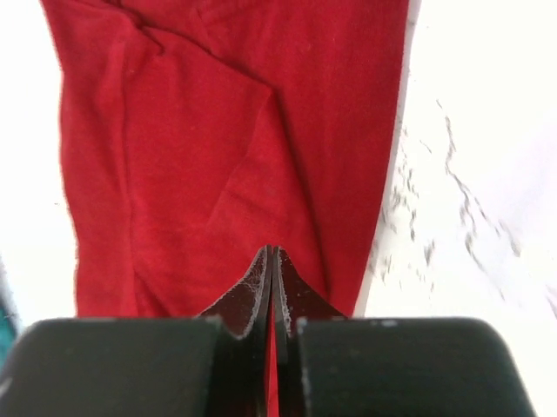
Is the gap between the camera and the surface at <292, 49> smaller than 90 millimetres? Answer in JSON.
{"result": false}
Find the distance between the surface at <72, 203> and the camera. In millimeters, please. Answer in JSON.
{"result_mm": 251}
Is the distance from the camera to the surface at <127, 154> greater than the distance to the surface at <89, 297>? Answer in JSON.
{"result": false}
